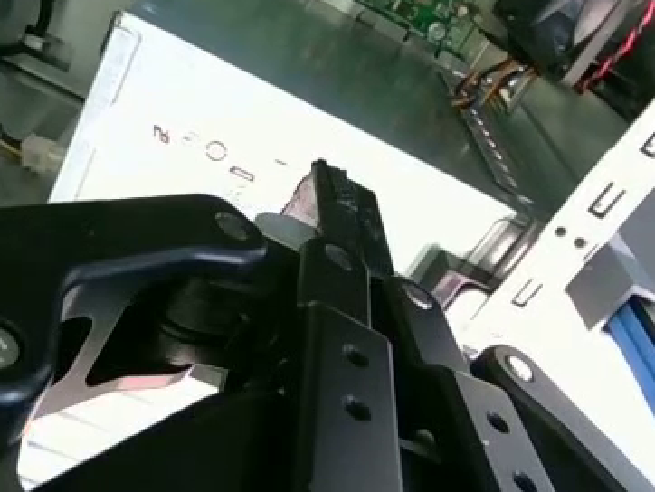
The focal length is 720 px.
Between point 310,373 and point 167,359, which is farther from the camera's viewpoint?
point 167,359

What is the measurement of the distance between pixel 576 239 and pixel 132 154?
136mm

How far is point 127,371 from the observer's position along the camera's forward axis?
10.5 cm

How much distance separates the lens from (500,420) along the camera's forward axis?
95 millimetres

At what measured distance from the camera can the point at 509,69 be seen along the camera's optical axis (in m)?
0.290

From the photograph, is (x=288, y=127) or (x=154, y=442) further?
(x=288, y=127)

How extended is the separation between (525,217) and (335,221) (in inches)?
4.28

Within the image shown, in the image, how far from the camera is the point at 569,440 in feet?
0.345

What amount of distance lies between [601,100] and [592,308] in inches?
7.34

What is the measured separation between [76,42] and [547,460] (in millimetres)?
316

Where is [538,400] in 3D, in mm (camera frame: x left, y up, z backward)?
(-32, -24, -111)

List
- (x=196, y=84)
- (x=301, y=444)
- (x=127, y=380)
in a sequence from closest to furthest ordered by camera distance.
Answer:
1. (x=301, y=444)
2. (x=127, y=380)
3. (x=196, y=84)

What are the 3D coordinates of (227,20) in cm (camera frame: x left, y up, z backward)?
(3.3, 7.5, -23.7)

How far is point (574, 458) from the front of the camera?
0.103m

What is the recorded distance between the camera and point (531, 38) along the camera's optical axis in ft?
0.839

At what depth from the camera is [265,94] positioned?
208mm

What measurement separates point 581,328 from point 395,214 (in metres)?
0.267

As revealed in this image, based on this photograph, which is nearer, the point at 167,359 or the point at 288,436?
the point at 288,436

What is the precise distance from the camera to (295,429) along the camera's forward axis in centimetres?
7.7

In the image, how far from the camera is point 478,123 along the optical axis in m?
0.294

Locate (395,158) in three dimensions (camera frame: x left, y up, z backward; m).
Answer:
(-0.020, 0.026, -0.219)

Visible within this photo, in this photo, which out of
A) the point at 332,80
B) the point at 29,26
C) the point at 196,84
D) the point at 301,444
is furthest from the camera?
the point at 29,26
